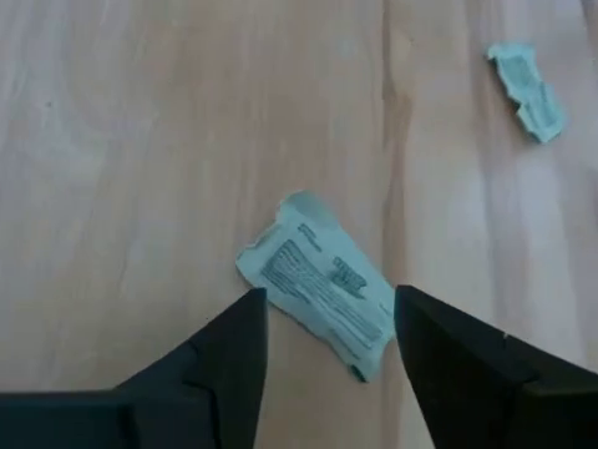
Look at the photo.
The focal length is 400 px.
Estimate the camera's range to point (288, 343). Give it in inches. Use a full sentence.
Answer: The distance between the lens and point (288, 343) is 4.7 inches.
how far away is point (185, 288) from the camera in this shot
Give it in inches. Use a full sentence.
Answer: The camera sees point (185, 288) at a depth of 4.4 inches.
checking depth order, point (237, 71) or point (298, 371) nearer the camera? Use a full sentence.
Answer: Between point (237, 71) and point (298, 371), the lens is nearest to point (298, 371).
What's the camera depth reading for point (254, 313) in inches? Use a full sentence.
Answer: By my estimate, point (254, 313) is 3.5 inches from the camera.
Need depth of point (426, 418) from the camera. Give it in inches. Use a full sentence.
Answer: The distance from the camera to point (426, 418) comes out to 3.5 inches.
